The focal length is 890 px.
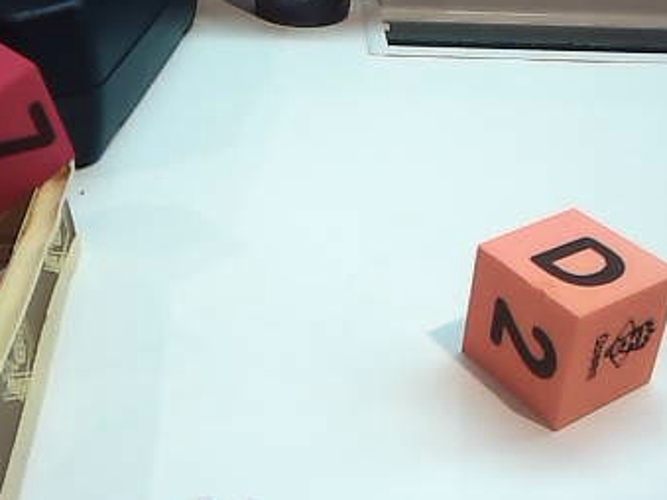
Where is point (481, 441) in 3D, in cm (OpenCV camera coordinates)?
(5.1, 6.6, 31.7)

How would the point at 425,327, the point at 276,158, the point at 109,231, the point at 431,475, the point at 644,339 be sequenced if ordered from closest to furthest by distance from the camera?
the point at 431,475
the point at 644,339
the point at 425,327
the point at 109,231
the point at 276,158

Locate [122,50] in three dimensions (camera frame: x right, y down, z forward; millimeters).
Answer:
(-115, -109, 479)

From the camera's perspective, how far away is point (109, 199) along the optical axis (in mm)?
440

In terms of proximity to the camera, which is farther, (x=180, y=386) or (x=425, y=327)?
(x=425, y=327)

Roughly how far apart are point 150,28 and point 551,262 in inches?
12.26

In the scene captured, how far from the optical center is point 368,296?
0.384 meters

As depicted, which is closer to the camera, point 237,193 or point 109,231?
point 109,231

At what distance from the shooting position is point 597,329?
1.000ft

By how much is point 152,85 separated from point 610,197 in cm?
28.3

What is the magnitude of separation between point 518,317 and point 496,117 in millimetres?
242

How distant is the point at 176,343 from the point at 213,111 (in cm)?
21.1

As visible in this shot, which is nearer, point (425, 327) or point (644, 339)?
point (644, 339)

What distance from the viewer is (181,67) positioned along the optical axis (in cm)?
57.9

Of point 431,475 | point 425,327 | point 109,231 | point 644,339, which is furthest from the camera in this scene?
point 109,231

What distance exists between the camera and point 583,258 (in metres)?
0.323

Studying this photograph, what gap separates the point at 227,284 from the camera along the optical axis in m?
0.386

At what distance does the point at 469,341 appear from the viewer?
0.351m

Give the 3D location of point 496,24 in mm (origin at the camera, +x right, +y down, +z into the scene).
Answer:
(124, -172, 673)

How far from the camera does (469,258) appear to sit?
1.346ft

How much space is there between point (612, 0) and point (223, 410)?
519 millimetres

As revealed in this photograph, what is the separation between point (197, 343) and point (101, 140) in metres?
0.163

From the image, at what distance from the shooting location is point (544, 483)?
304mm
